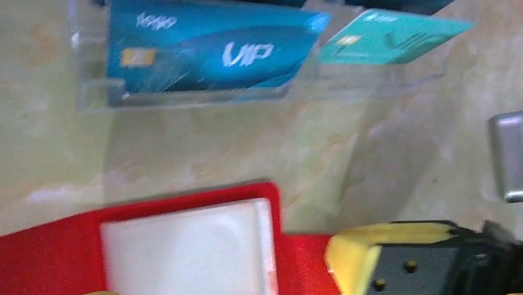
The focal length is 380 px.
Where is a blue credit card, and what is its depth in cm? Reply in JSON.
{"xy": [170, 42], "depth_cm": 13.7}
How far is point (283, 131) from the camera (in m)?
0.203
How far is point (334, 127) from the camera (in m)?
0.222
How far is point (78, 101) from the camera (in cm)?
14.9
